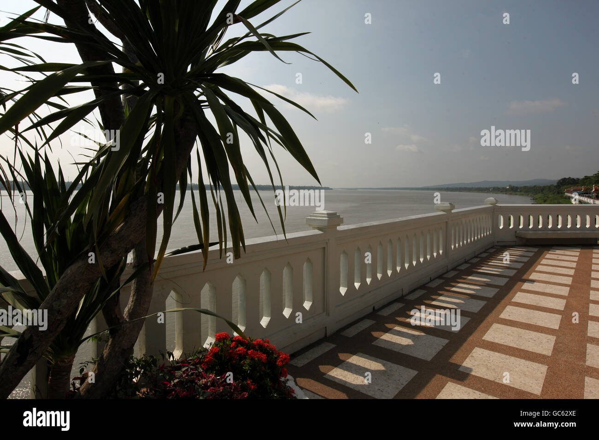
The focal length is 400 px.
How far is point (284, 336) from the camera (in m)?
3.47
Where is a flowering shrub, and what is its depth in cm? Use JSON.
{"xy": [209, 374], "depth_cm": 207.3}
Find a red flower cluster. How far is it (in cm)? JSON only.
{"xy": [249, 364], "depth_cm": 214.7}
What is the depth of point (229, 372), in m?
2.08
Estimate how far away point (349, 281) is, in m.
4.31
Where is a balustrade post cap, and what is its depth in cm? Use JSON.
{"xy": [324, 220], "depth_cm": 385.3}
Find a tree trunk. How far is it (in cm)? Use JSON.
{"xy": [123, 332], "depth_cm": 197.5}
